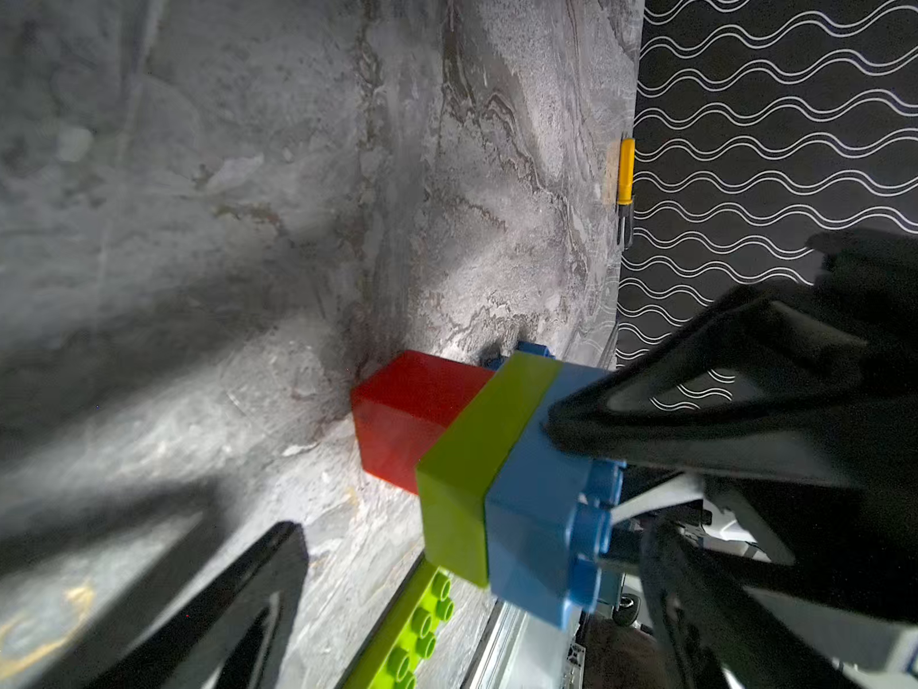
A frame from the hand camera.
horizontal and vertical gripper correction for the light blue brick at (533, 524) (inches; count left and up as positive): (-0.5, 0.4)
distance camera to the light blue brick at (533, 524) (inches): 3.4
